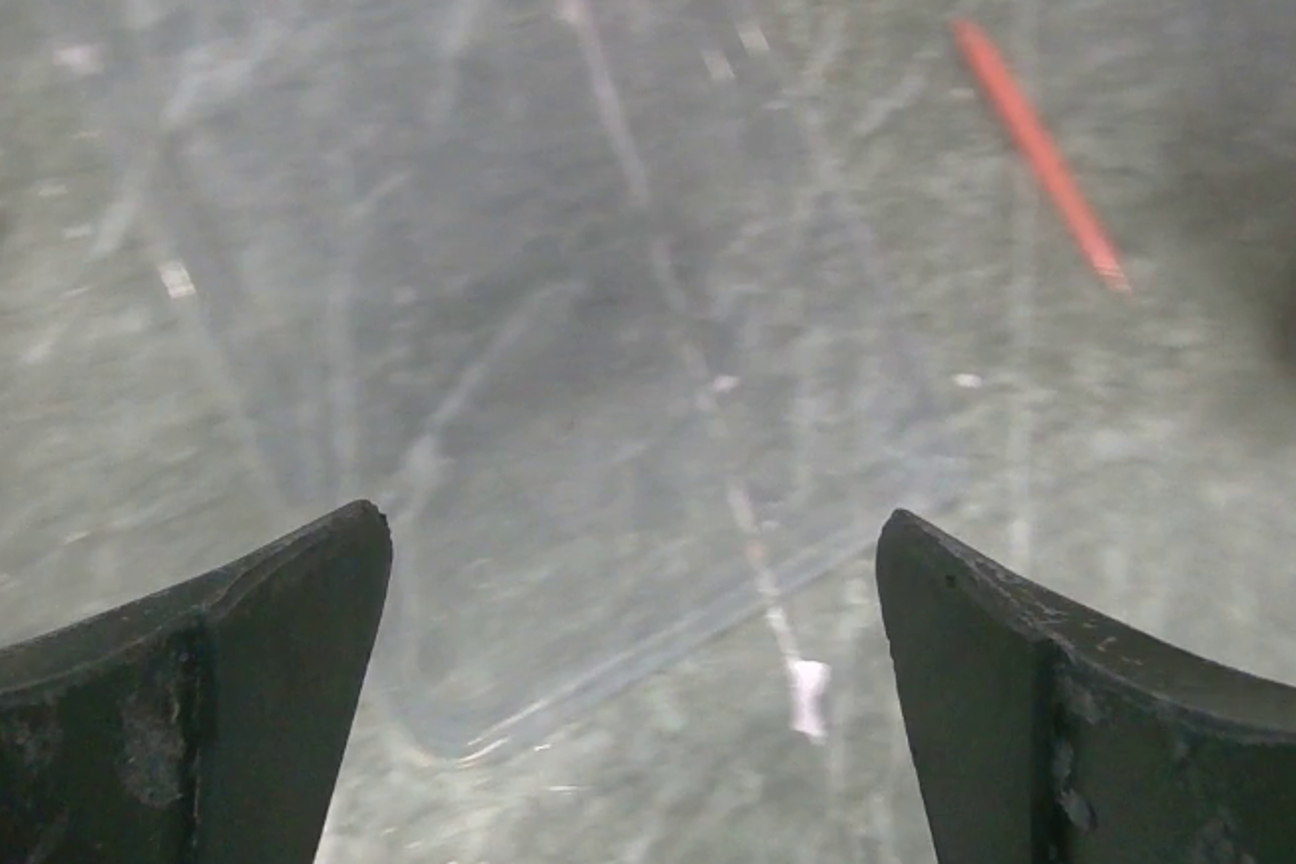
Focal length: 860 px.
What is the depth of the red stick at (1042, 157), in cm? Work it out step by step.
Actual size ≈ 14.5 cm
Opposite edges: (961, 21), (1122, 289)
Size in the image = √((1122 − 961)² + (289 − 21)²) = 313 px
Depth = focal length × actual size ÷ size in the image = 860 × 14.5 ÷ 313 = 39.8 cm
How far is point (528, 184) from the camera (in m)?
0.336
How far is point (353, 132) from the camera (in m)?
0.320
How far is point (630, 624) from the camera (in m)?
0.334
